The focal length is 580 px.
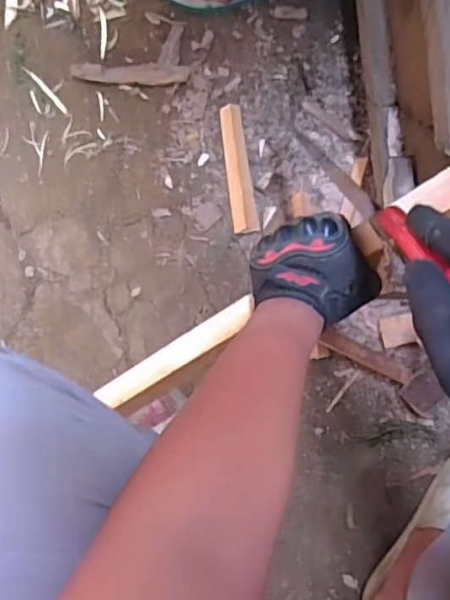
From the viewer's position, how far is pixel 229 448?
33.3 centimetres

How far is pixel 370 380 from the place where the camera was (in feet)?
2.471

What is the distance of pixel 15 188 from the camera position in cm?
87.3

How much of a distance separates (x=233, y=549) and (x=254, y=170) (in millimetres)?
602

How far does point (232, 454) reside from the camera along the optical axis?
1.086ft

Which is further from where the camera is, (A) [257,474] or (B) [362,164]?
(B) [362,164]

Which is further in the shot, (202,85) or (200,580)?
(202,85)

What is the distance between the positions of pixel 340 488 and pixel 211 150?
49.7 cm

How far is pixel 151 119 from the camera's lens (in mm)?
855

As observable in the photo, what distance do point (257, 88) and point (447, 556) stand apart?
25.34 inches

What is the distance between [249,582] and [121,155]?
0.683 metres

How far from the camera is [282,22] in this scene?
0.838 metres

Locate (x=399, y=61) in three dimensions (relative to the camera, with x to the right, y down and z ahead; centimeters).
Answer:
(21.3, -28.8, 71.4)

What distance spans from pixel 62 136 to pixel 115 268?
214 mm

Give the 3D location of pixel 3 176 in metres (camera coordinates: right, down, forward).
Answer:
(-0.325, -0.180, 0.878)

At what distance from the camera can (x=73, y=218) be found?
847 mm

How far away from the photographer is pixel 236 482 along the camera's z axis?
0.320 metres

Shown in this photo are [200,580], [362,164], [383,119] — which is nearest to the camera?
[200,580]

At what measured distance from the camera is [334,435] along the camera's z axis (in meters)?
0.745

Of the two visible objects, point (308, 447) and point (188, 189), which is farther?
point (188, 189)

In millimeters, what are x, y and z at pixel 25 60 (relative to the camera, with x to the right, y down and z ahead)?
(-291, -350, 886)

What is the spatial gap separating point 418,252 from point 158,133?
55.9 cm

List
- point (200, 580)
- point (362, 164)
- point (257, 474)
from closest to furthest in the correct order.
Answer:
point (200, 580), point (257, 474), point (362, 164)
